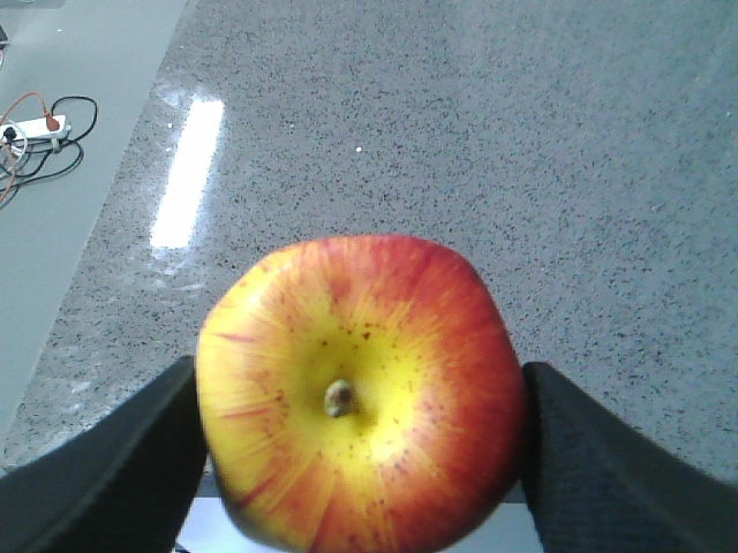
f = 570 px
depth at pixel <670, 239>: 38.1 centimetres
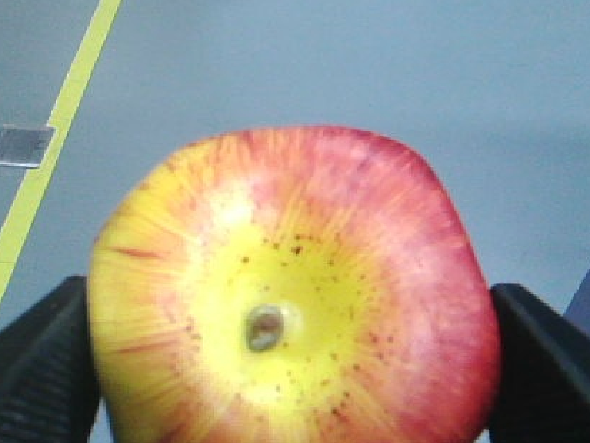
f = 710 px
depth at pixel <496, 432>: 11.5 centimetres
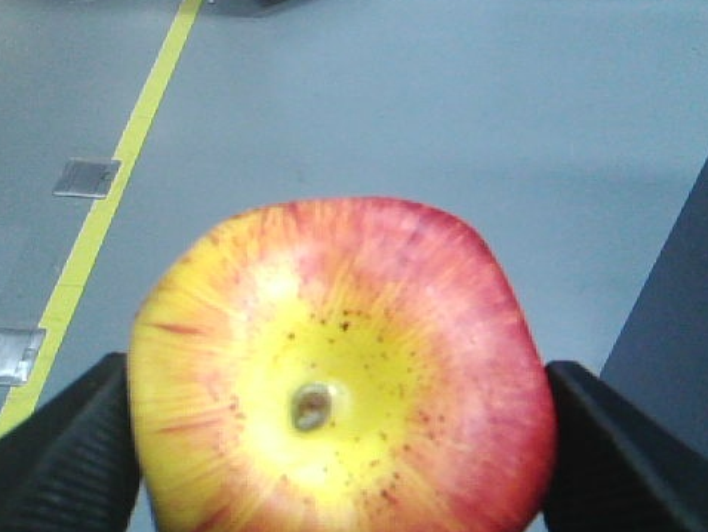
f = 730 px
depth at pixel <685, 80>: 176.4 centimetres
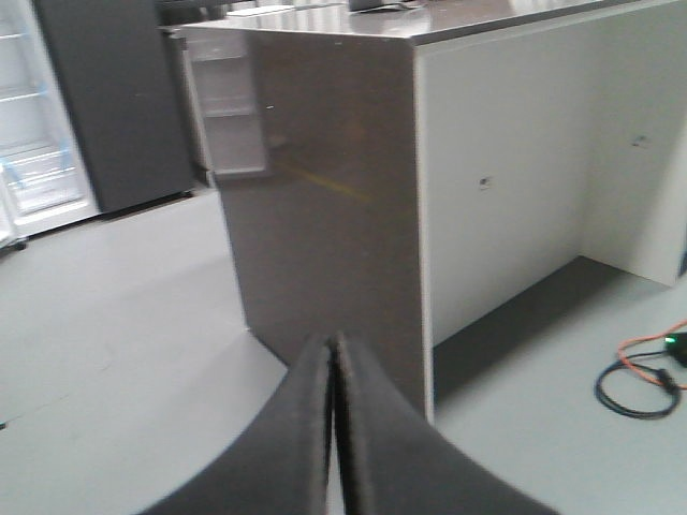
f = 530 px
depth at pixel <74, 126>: 240.8 centimetres
